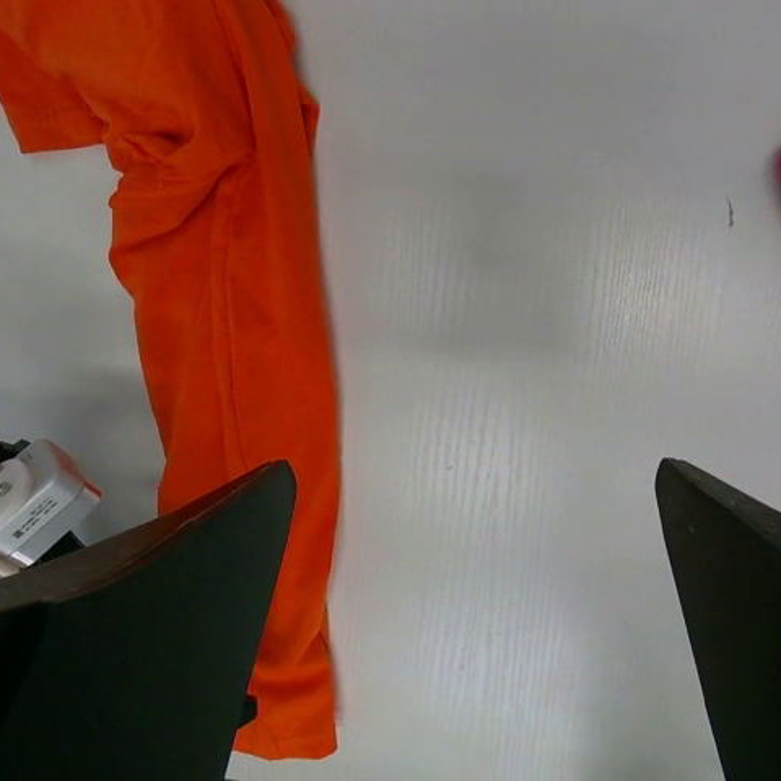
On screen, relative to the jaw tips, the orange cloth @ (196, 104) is higher.
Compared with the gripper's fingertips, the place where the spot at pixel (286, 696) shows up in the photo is lower.
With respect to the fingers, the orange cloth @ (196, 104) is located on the left.
